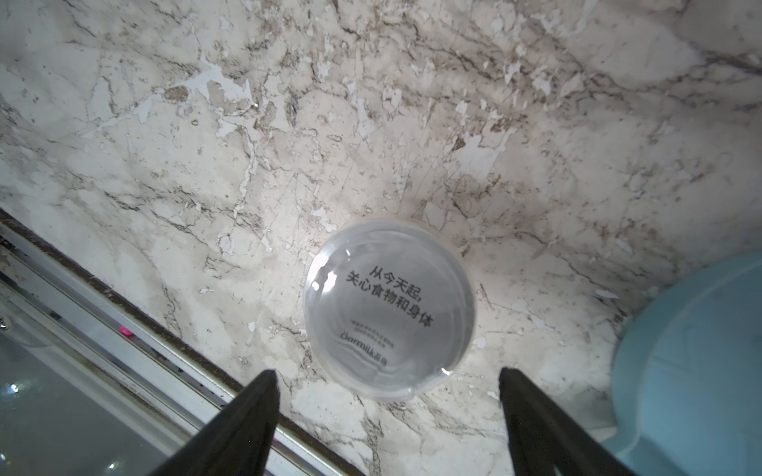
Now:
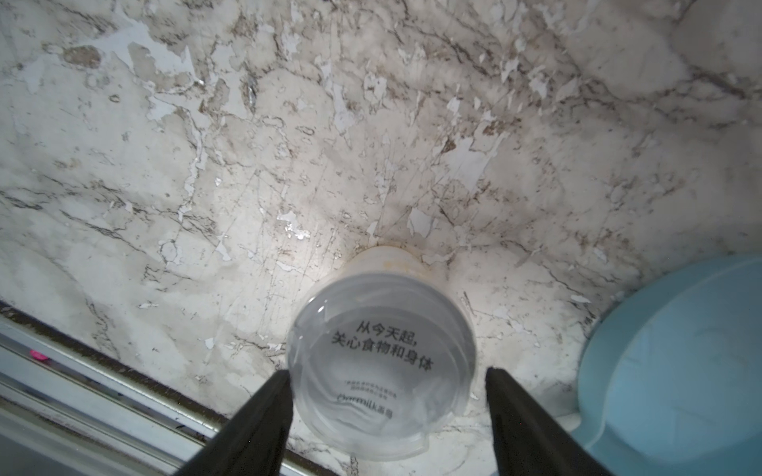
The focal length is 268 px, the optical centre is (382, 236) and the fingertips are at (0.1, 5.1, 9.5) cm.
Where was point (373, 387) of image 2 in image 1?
[374, 333]
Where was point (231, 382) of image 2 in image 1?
[267, 365]
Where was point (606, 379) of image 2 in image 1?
[636, 381]
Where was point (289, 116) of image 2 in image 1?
[321, 127]
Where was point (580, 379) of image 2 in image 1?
[614, 385]
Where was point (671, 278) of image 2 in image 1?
[711, 270]
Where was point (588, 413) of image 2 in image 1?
[623, 423]
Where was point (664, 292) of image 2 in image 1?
[700, 283]
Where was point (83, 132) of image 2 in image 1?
[171, 149]
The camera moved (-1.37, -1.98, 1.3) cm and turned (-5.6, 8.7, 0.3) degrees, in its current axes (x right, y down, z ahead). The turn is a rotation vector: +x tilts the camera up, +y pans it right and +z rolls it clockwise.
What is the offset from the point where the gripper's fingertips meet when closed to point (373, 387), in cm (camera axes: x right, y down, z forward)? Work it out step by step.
In image 1: (374, 333)
Lens distortion: small
Corrected for the turn = (374, 333) rotated by (5.6, -8.7, -0.3) degrees = (334, 306)
Parallax in y = 306 - 387 = -81 px
Pixels from centre = 306 - 236 = 70 px
Depth = (focal length × move down - pixels from centre × move ahead) / parallax = (268 × (-1.98) - 70 × 1.3) / (-81) = (-530.64 - 91) / (-81) = -621.64 / (-81) = 7.7 cm
Right of the camera ≈ -0.3 cm
Down from the camera ≈ 4.1 cm
Offset = (right, down, depth) - fingertips = (-0.3, 4.1, 7.7) - (0.1, 5.1, 9.5) = (-0.4, -1.0, -1.8) cm
Between the fingers? maybe
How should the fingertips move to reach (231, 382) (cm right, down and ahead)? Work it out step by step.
In image 1: (267, 365)
Lens distortion: small
Corrected for the turn = (267, 365) rotated by (5.6, -8.7, -0.3) degrees = (222, 344)
Parallax in y = 344 - 382 = -38 px
Pixels from centre = 344 - 236 = 108 px
Depth = (focal length × move down - pixels from centre × move ahead) / parallax = (268 × (-1.98) - 108 × 1.3) / (-38) = (-530.64 - 140.4) / (-38) = -671.04 / (-38) = 17.7 cm
Right of the camera ≈ -10.0 cm
Down from the camera ≈ 9.1 cm
Offset = (right, down, depth) - fingertips = (-10.0, 9.1, 17.7) - (0.1, 5.1, 9.5) = (-10.1, 4.0, 8.2) cm
Between the fingers? no
